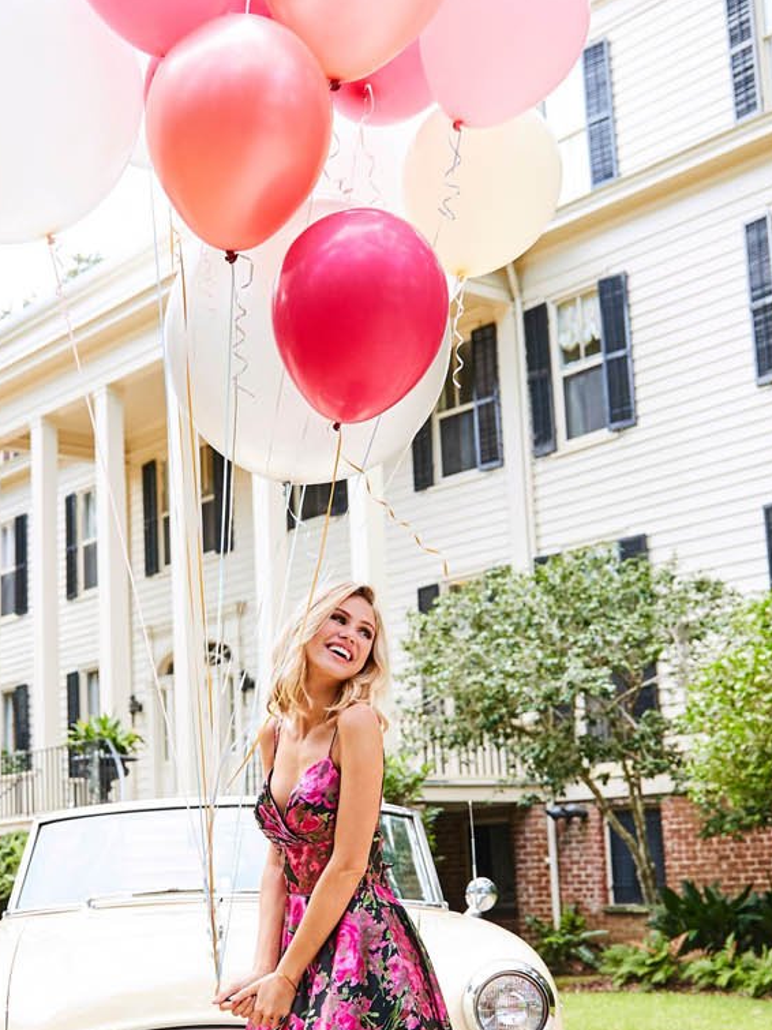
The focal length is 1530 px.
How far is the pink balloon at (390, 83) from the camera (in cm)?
434.8
